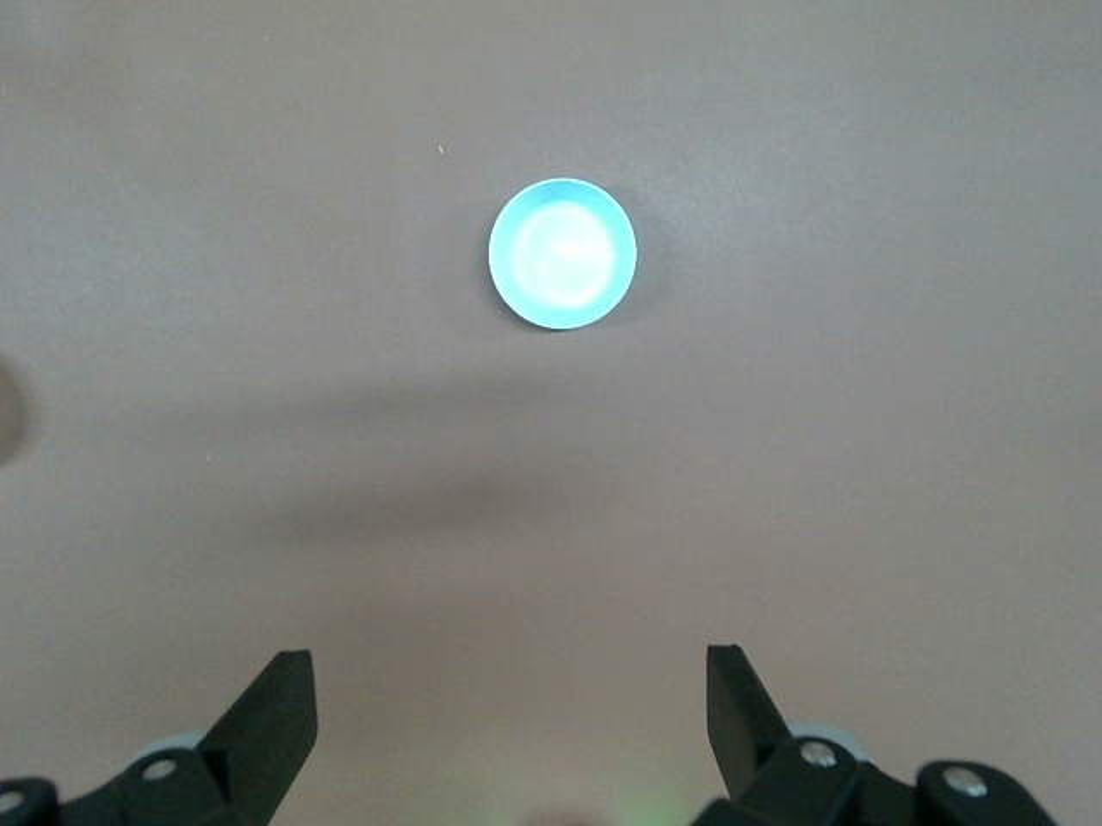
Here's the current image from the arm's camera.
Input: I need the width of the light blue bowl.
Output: About 4.8 in
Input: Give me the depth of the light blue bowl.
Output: About 22.6 in
